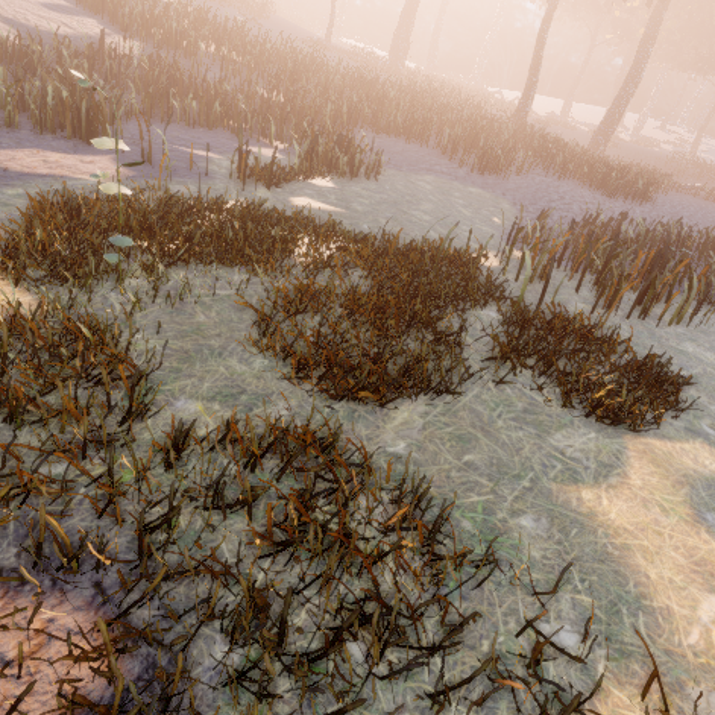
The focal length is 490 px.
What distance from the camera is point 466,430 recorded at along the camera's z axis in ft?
15.9

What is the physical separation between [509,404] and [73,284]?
5.17 meters

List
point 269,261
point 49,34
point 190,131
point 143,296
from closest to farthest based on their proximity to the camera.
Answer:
point 143,296
point 269,261
point 190,131
point 49,34

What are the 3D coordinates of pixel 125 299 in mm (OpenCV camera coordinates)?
(-2702, -697, 5886)

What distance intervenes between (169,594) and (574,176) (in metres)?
26.4

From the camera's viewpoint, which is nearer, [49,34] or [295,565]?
[295,565]

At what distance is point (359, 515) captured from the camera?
3798 mm

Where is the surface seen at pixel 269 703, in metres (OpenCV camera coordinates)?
(-0.41, 1.64, 2.45)

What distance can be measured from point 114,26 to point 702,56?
53.0m

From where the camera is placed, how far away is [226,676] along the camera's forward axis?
2.81 m

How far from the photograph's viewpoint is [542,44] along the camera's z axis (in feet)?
92.1

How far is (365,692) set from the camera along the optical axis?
9.20 feet

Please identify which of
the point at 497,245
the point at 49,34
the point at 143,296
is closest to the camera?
the point at 143,296

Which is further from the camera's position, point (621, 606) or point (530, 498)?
point (530, 498)

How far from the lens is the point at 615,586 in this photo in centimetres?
358

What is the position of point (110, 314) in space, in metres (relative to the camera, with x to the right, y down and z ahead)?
(-2.75, -0.50, 5.63)

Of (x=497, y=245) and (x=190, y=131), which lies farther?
(x=190, y=131)

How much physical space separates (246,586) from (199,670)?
48 cm

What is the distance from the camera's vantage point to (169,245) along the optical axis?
6.92 m

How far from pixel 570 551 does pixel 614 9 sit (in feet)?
209

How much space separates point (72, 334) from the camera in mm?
5197

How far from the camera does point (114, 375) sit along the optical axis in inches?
189

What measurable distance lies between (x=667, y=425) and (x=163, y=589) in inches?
216
